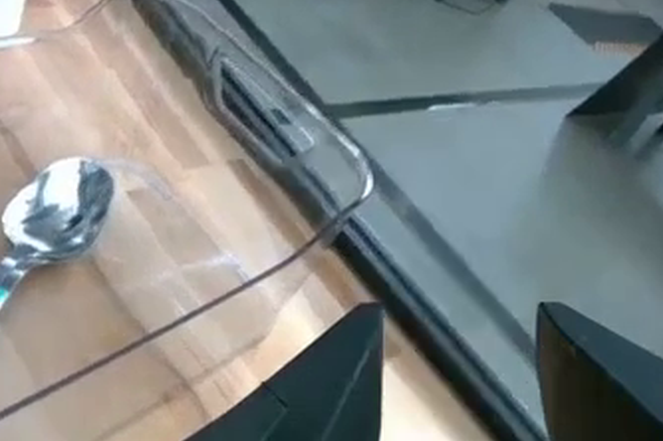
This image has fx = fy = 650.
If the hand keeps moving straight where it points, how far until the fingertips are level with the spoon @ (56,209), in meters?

0.198

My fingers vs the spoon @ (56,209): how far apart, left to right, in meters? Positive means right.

-0.184

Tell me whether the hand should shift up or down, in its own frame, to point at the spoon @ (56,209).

down

